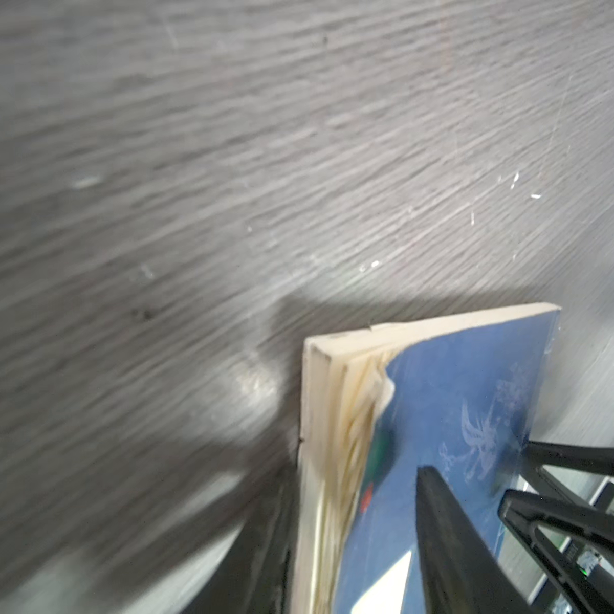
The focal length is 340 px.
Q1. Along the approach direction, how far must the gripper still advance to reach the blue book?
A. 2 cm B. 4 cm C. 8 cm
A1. A.

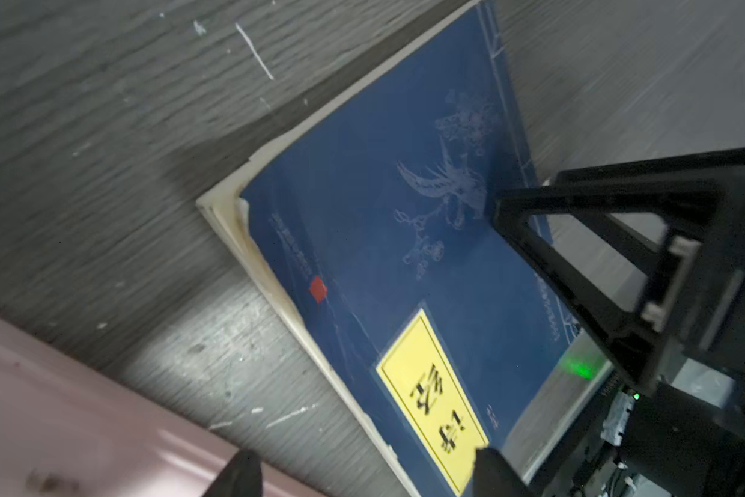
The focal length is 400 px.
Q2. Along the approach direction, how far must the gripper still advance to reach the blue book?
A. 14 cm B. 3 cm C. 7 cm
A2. C.

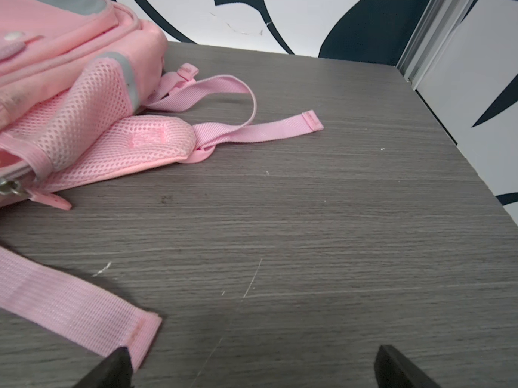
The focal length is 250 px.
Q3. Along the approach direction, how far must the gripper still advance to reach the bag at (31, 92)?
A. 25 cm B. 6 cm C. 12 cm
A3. C.

